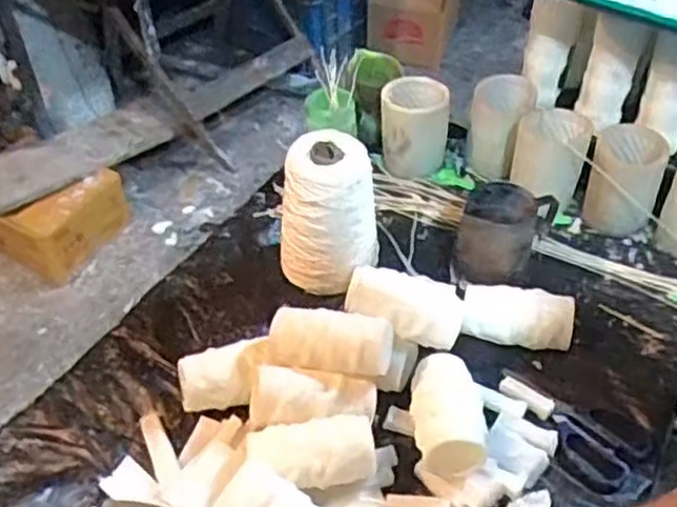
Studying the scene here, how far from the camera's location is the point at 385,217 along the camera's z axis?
3.393ft

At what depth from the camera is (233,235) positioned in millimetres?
1013

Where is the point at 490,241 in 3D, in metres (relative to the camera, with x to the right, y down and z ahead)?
(0.172, -0.014, 0.859)

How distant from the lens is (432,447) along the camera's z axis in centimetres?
72.4

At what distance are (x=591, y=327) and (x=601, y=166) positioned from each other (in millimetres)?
201

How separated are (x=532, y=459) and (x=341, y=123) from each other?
0.525 m

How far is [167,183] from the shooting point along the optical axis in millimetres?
2408

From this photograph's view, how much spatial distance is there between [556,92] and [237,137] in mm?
1610

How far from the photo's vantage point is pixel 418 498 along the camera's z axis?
0.729 meters

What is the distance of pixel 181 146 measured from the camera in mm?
2468

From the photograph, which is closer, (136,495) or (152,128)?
(136,495)

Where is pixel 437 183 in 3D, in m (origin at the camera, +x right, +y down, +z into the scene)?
(0.142, -0.100, 1.084)

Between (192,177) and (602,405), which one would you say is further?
(192,177)

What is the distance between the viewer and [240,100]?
2.712 metres

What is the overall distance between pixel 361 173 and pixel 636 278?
0.370 metres

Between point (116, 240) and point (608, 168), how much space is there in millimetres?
1614

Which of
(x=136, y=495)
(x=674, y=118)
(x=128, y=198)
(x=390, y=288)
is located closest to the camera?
(x=136, y=495)

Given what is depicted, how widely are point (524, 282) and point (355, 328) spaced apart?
0.738ft

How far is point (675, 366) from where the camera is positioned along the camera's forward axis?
2.745ft

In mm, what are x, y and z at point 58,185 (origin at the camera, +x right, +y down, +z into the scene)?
(-765, -185, 2100)

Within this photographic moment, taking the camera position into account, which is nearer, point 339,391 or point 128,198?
point 339,391

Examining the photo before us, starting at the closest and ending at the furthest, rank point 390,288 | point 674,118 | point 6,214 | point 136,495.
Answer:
1. point 136,495
2. point 390,288
3. point 674,118
4. point 6,214

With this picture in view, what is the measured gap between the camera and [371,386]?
783mm
